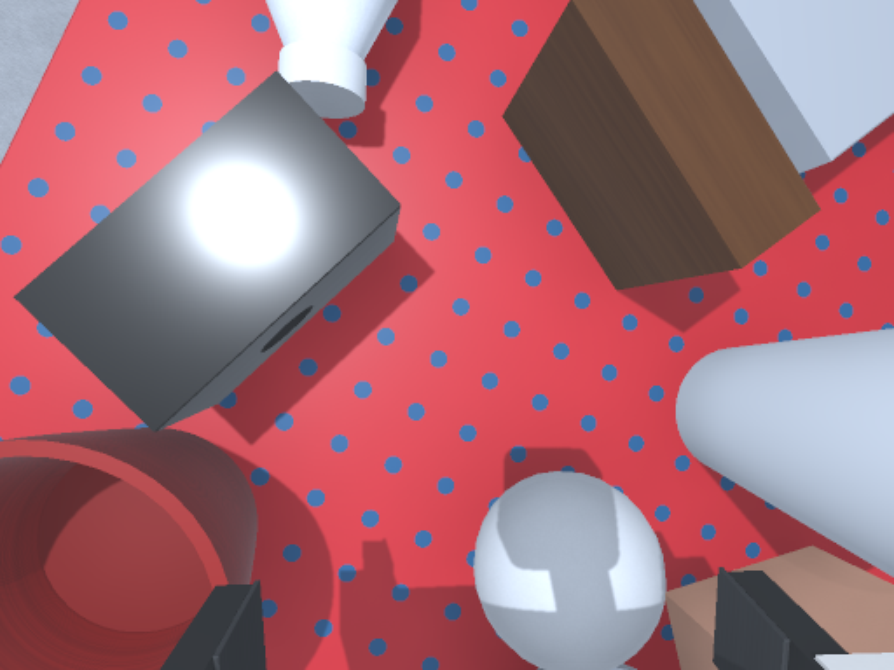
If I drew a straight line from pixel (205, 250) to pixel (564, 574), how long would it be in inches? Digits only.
5.6

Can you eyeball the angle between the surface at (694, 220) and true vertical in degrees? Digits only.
0

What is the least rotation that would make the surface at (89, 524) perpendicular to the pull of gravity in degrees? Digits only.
0

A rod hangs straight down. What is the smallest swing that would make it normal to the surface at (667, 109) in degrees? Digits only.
0

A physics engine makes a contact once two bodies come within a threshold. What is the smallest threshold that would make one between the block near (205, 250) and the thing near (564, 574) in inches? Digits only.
3.8

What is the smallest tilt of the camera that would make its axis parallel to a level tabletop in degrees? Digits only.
82

